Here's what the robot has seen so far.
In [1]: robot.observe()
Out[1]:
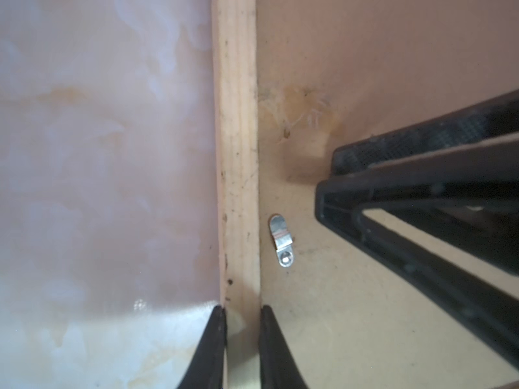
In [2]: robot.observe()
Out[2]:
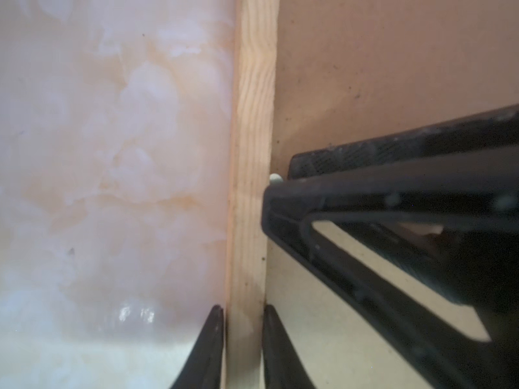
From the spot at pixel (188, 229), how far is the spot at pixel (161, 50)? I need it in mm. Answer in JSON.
{"result_mm": 75}
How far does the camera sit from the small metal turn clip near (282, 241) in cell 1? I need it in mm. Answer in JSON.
{"result_mm": 111}
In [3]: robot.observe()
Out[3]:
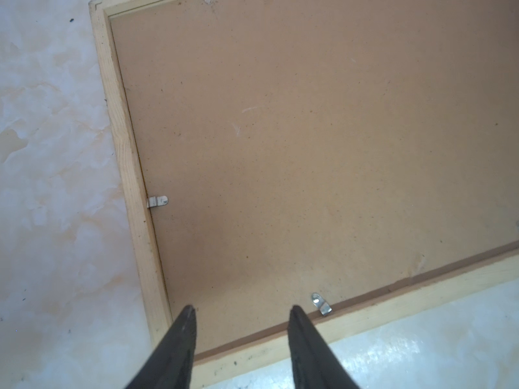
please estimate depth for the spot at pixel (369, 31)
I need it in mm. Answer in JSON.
{"result_mm": 223}
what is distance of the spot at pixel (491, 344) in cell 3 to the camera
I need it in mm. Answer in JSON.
{"result_mm": 184}
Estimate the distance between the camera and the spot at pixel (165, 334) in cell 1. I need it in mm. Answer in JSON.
{"result_mm": 111}
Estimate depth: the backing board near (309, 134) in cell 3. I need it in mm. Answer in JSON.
{"result_mm": 200}
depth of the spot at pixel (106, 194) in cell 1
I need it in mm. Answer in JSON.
{"result_mm": 97}
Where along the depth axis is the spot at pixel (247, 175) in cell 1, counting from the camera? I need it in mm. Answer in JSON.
{"result_mm": 85}
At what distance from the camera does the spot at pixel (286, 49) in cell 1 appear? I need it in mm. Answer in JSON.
{"result_mm": 100}
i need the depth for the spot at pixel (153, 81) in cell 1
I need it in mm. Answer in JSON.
{"result_mm": 97}
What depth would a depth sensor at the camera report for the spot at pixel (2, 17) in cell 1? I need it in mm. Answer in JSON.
{"result_mm": 80}
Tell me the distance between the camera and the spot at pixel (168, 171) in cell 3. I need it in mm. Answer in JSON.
{"result_mm": 188}
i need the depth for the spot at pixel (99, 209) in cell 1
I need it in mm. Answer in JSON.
{"result_mm": 97}
